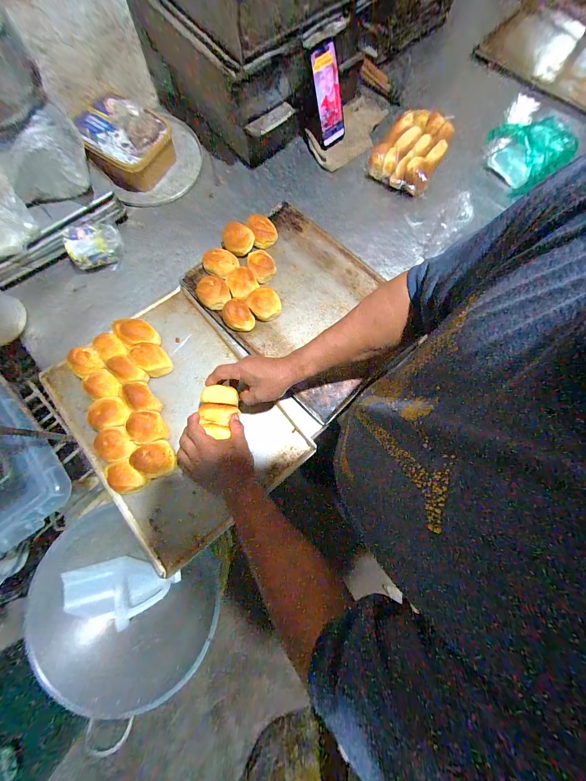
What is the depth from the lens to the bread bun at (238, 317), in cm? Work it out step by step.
Edge pixels: (221, 316), (253, 316)
Actual size parallel to the image plane ≈ 6.7 cm
Size in pixels = 253 − 221 = 32 px
Focal length ≈ 270 px
Distance = focal length × actual size / size in pixels = 270 × 6.7 / 32 = 56.5 cm
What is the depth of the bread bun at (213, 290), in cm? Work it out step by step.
Edge pixels: (213, 275), (213, 310)
Actual size parallel to the image plane ≈ 7.5 cm
Size in pixels = 310 − 275 = 35 px
Distance = focal length × actual size / size in pixels = 270 × 7.5 / 35 = 57.9 cm
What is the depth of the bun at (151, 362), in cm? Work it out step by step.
Edge pixels: (137, 344), (168, 374)
Actual size parallel to the image plane ≈ 8.3 cm
Size in pixels = √((168 − 137)² + (374 − 344)²) = 43 px
Distance = focal length × actual size / size in pixels = 270 × 8.3 / 43 = 52.1 cm
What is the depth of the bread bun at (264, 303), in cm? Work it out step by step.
Edge pixels: (256, 288), (275, 318)
Actual size parallel to the image plane ≈ 7.4 cm
Size in pixels = √((275 − 256)² + (318 − 288)²) = 36 px
Distance = focal length × actual size / size in pixels = 270 × 7.4 / 36 = 55.5 cm
